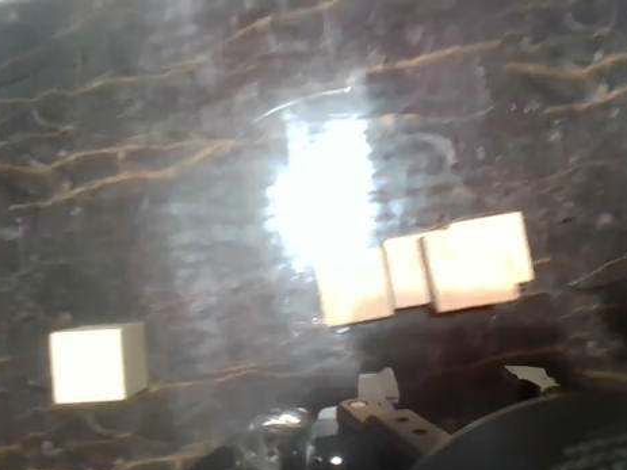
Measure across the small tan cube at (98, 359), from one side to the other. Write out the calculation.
Physical size ≈ 3.1 cm
Edges: (96, 325), (101, 400)
Apparent size = sqrt((101 - 96)^2 + (400 - 325)^2) = 75 px
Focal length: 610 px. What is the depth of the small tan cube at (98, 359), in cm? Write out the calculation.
Depth = focal length * physical size / apparent size = 610 * 3.1 / 75 = 25.2 cm
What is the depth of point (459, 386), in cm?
27.8
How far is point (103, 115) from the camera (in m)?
0.287
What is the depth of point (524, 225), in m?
0.280
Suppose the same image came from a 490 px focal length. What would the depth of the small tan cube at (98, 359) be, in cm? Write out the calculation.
Depth = focal length * physical size / apparent size = 490 * 3.1 / 75 = 20.3 cm
